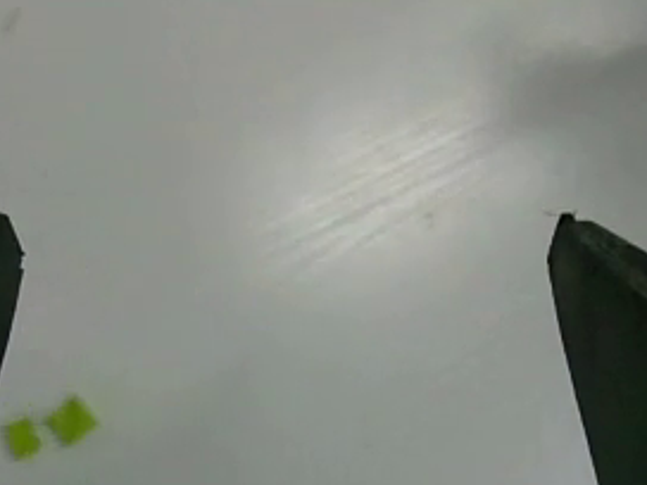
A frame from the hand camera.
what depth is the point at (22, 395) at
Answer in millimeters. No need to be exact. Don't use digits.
four hundred fifteen millimetres

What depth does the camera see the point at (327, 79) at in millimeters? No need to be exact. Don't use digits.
four hundred forty-three millimetres

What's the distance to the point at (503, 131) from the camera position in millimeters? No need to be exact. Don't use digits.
four hundred fifty-four millimetres

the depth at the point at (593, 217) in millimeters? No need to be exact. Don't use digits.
four hundred fifty-seven millimetres

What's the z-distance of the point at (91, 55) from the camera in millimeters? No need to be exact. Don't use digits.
four hundred twenty-eight millimetres

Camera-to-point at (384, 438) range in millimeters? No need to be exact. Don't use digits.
four hundred thirty-six millimetres

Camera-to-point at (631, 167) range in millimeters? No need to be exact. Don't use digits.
four hundred sixty-two millimetres

